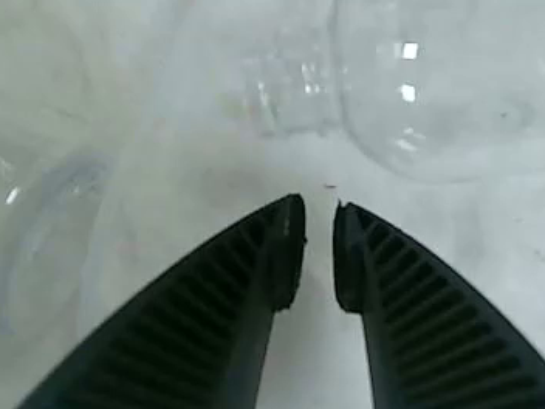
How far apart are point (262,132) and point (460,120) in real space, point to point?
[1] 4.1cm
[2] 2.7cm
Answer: 1
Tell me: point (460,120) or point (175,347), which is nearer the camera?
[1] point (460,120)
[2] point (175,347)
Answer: 2
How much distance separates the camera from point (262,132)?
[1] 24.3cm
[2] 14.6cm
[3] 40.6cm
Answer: 2
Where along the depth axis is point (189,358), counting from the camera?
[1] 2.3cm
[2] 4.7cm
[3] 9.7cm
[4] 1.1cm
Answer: 3
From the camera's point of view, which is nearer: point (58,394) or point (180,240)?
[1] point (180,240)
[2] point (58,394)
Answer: 2
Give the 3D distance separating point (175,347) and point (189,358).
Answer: 0.3cm
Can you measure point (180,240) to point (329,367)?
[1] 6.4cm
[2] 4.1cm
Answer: 2
